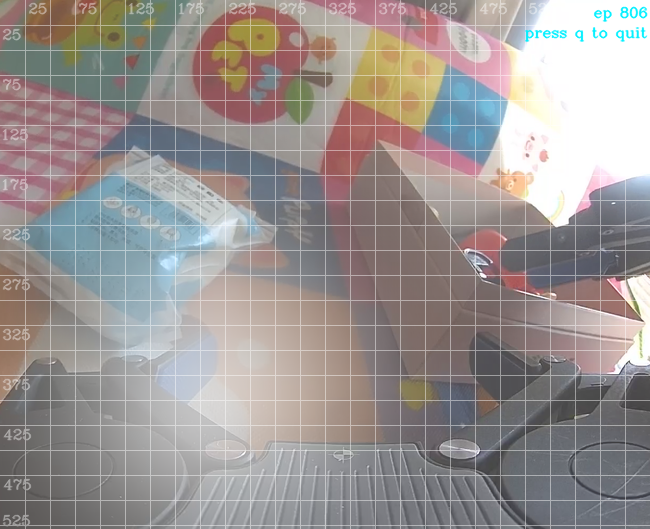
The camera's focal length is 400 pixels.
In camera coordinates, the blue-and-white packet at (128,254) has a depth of 14.4 cm.
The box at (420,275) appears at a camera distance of 22.0 cm.
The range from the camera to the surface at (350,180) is 42.4 cm.
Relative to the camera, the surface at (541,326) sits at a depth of 19.7 cm.
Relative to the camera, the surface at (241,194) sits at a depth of 30.3 cm.
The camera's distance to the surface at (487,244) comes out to 29.2 cm.
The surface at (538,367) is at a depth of 9.5 cm.
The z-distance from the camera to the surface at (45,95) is 29.7 cm.
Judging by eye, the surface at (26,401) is 7.0 cm from the camera.
